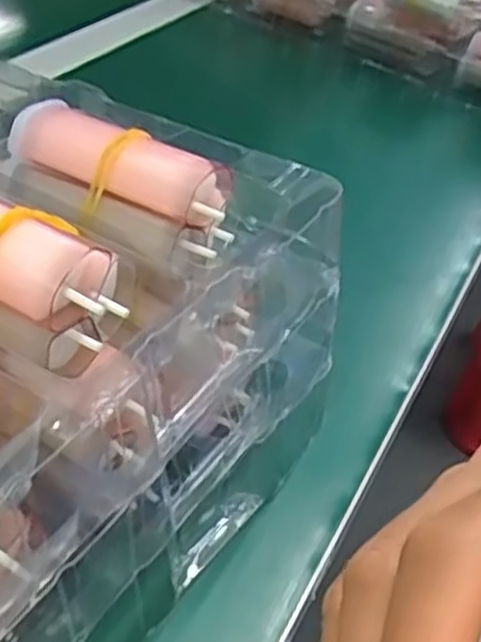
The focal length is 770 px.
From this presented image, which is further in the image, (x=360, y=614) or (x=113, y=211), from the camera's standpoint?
(x=113, y=211)

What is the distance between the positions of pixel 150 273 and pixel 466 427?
1078mm

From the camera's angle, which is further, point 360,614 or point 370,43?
point 370,43

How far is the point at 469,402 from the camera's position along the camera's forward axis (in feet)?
3.96

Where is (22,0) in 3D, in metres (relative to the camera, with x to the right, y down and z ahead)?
(-0.618, -0.901, 2.221)

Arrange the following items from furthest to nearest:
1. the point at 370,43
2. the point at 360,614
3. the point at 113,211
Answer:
the point at 370,43 > the point at 113,211 > the point at 360,614

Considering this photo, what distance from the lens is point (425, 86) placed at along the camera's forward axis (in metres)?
0.56

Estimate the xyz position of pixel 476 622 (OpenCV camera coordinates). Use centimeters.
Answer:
(3.8, 4.8, 12.1)

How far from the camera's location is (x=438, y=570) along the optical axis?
4.92 inches

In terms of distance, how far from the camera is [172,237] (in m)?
0.21

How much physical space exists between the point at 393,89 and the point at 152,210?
40.6 centimetres

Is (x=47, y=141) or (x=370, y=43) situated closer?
(x=47, y=141)

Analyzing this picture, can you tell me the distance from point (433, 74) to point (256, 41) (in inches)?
5.63

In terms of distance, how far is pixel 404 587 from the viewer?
0.13 metres

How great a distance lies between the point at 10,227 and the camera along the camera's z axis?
178mm

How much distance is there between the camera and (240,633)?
0.22 m

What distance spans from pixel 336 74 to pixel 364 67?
0.02m

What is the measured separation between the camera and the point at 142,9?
2.103 feet

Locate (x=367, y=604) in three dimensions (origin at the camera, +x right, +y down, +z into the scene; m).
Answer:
(0.023, 0.053, 0.140)

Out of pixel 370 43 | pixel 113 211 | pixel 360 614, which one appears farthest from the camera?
pixel 370 43

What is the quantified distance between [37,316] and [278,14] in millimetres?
521

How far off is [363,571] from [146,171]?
0.398 ft

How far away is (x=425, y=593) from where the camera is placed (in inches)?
4.91
